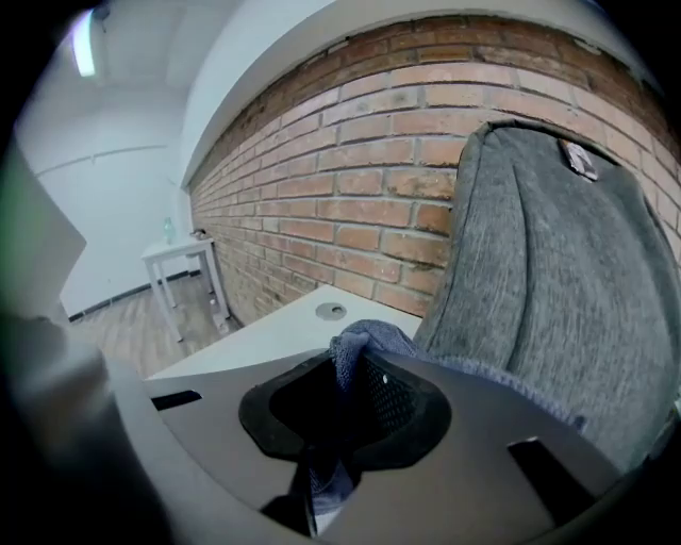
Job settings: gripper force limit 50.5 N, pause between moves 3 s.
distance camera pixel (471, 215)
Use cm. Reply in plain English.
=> Maybe 9.3 centimetres.
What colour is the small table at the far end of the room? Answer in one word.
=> White
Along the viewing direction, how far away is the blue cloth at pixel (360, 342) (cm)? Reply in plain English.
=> It's about 10.1 centimetres away.
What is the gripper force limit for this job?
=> 50.5 N
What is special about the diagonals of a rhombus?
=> The diagonals of a rhombus cross at right angles and bisect each other.
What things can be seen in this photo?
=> Backpack, cloth, desk, small table, bottle, brick wall
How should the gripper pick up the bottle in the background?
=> Gently around its sides, keeping it upright
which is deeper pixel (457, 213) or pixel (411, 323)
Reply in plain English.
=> Pixel (411, 323) is farther.
